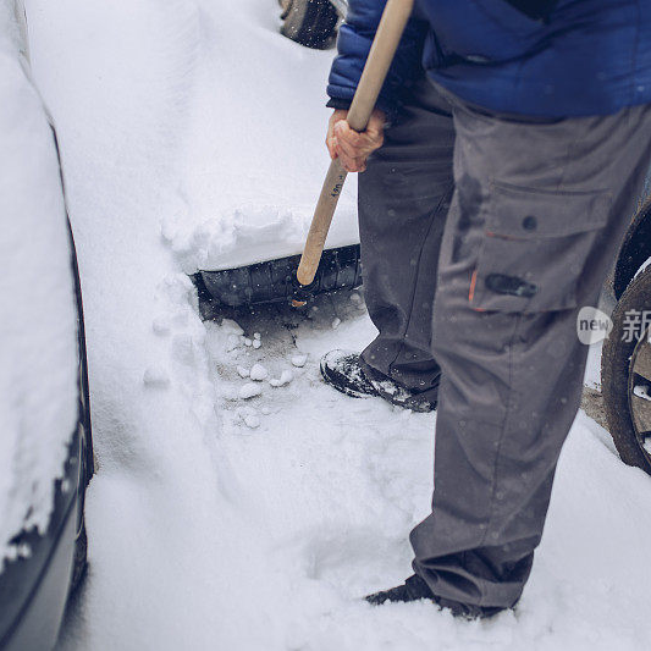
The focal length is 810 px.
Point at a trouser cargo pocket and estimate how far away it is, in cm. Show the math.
Position in the image: (535, 247)
Edge pixels: (480, 309), (590, 191)
Size in pixels = √((590 − 480)² + (309 − 191)²) = 161 px
Real size ≈ 24.5 cm
Distance = focal length × real size / size in pixels = 810 × 24.5 / 161 = 123.3 cm
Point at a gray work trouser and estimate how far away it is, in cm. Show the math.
Position in the image: (491, 308)
Edge pixels: (469, 601), (509, 117)
Size in pixels = √((509 − 469)² + (601 − 117)²) = 486 px
Real size ≈ 78.9 cm
Distance = focal length × real size / size in pixels = 810 × 78.9 / 486 = 131.5 cm
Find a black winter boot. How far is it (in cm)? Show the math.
Position in the image: (423, 592)
Edge pixels: (367, 596), (501, 611)
Size in pixels = √((501 − 367)² + (611 − 596)²) = 135 px
Real size ≈ 25.0 cm
Distance = focal length × real size / size in pixels = 810 × 25.0 / 135 = 150.0 cm
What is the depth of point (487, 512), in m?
1.38
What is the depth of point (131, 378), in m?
1.77
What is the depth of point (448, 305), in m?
1.32
